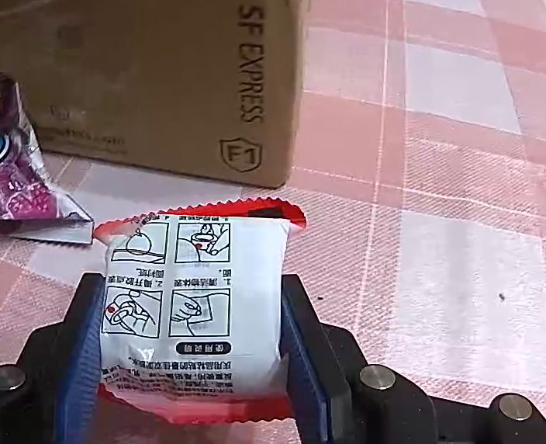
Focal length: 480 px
**The surface at column 198, row 260 closer than 5 cm to the lens? True or false?**
False.

**Compare the depth of the surface at column 399, row 130 and the surface at column 202, row 236; which is closer to the camera? Tell me briefly.**
It looks like the surface at column 202, row 236 is nearer.

**Taking 10 cm as the threshold, is the surface at column 15, row 46 beyond it from the camera? True or false?**
True.

**Which sits closer to the camera, the surface at column 461, row 85 or the surface at column 243, row 153, in this frame? Tell me briefly.**
The surface at column 243, row 153 is nearer.

**For this image, determine the depth of the surface at column 229, row 306. Report lengths in centimeters. Tell me briefly.**
Maybe 10.9 cm.

**Tell me the distance between the surface at column 202, row 236 and the surface at column 243, row 153. Report lengths in centimeters. Tell me briefly.**
It comes to 10.1 cm.

**Quick check: how far is the surface at column 461, row 85 from the surface at column 15, row 46, in centimeters? Tell me briefly.**
Best guess: 27.4 cm.

